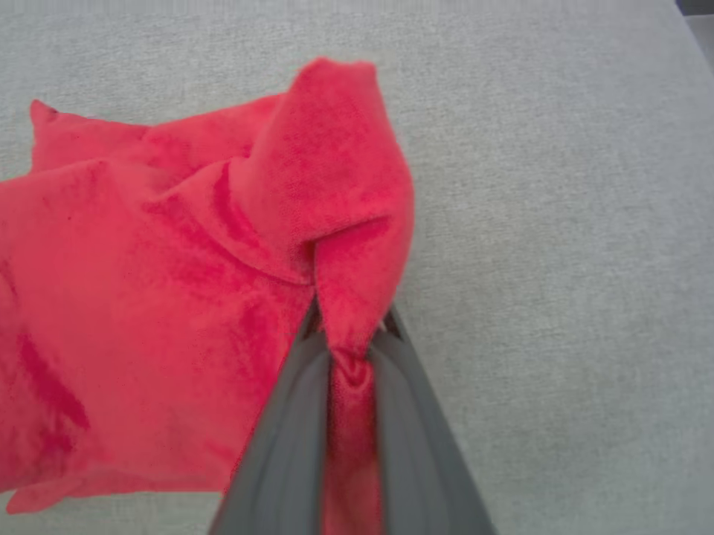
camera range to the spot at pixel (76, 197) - 13.7 cm.
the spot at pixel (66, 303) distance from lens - 14.0 cm.
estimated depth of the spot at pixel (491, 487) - 16.2 cm.
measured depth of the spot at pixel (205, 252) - 13.1 cm.
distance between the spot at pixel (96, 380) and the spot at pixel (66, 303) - 3.3 cm.
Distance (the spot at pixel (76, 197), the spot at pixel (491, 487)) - 21.4 cm.
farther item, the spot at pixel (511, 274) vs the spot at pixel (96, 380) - The spot at pixel (511, 274).
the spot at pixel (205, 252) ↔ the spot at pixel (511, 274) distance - 14.0 cm.
